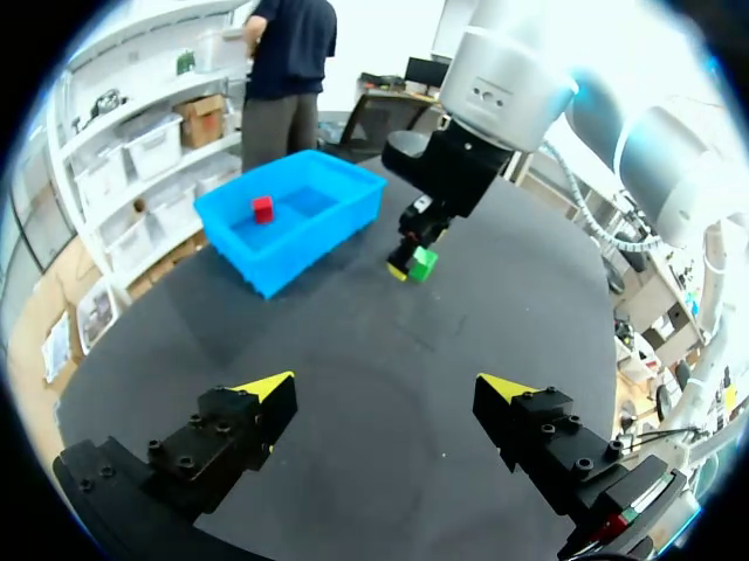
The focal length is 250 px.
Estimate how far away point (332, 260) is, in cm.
31.5
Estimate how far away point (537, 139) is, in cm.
12.2
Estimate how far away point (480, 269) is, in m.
0.364
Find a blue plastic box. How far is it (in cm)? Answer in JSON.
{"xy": [325, 198], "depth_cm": 39.8}
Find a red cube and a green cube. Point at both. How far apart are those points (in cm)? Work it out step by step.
Red cube: at (263, 203), depth ≈ 31.4 cm
Green cube: at (425, 257), depth ≈ 31.0 cm
Offset across the image ≈ 24.2 cm
Depth offset = 31.4 - 31.0 = 0.4 cm
Straight-line distance = √(offset across the image² + depth offset²) = √(24.2² + 0.4²) = 24.2 cm
